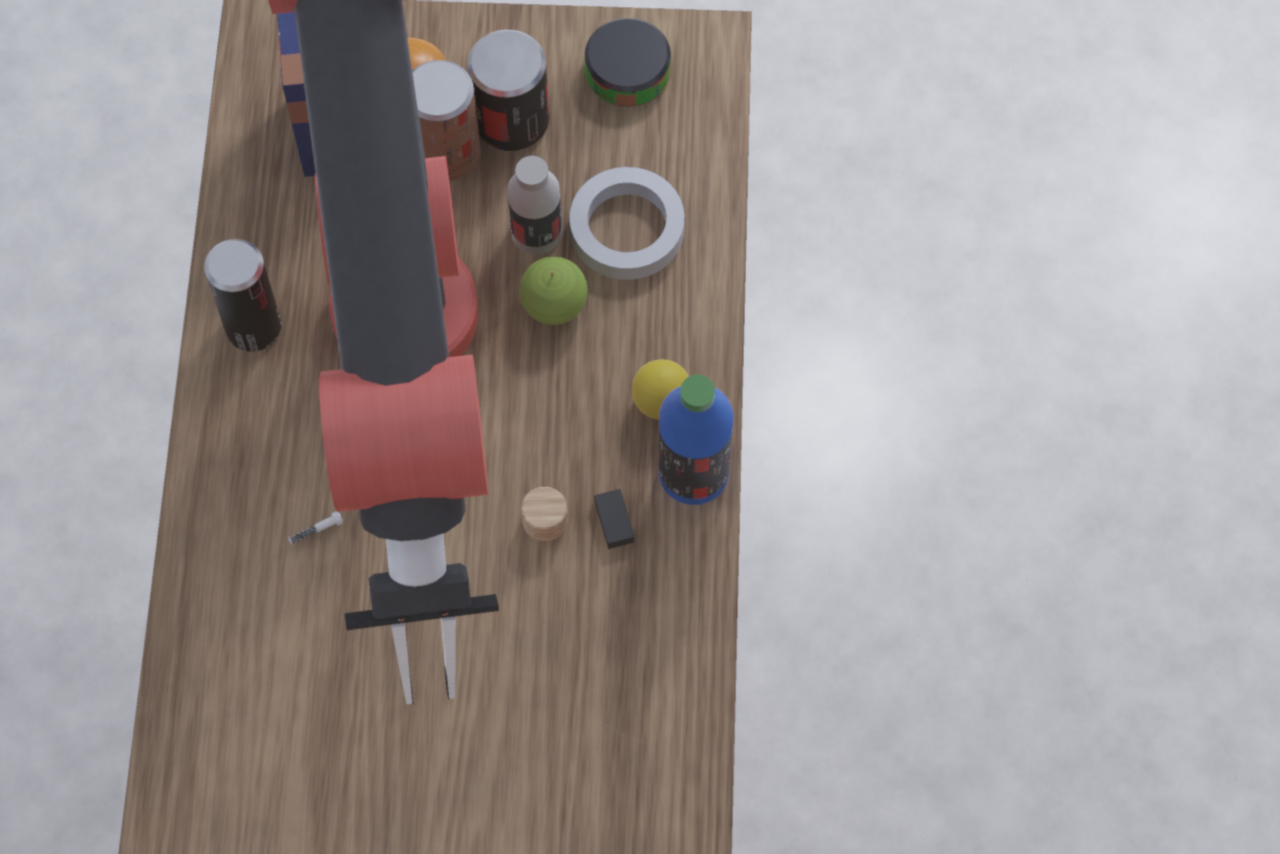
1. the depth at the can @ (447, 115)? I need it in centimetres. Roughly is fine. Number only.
237
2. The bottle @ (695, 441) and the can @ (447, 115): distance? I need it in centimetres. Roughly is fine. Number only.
41
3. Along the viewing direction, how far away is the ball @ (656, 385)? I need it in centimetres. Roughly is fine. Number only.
233
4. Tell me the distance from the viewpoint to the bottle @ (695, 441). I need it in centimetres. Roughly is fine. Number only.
222
